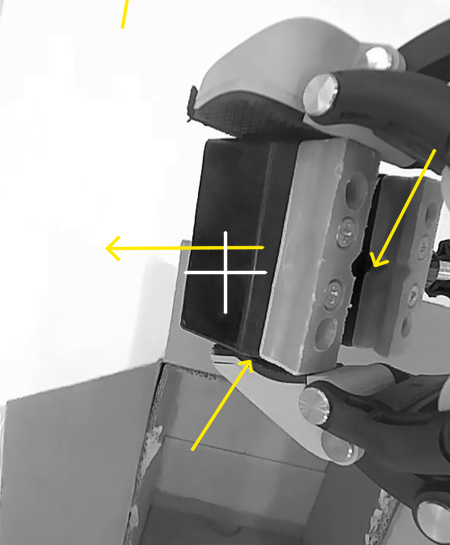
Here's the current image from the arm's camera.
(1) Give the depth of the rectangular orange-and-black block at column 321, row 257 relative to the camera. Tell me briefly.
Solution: Somewhere near 94 millimeters.
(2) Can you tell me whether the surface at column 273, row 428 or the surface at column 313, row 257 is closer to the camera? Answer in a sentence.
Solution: It's the surface at column 313, row 257.
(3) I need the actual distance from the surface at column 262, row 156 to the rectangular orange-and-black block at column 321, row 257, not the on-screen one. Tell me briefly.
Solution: Around 32 millimeters.
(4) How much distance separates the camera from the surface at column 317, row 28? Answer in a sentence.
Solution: It's 89 millimeters away.
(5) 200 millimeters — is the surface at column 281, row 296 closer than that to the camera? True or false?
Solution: true
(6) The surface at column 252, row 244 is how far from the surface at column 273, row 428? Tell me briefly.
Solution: Roughly 451 millimeters.
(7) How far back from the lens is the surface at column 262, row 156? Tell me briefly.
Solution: Depth: 105 millimeters.
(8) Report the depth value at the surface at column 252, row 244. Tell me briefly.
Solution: About 106 millimeters from the camera.
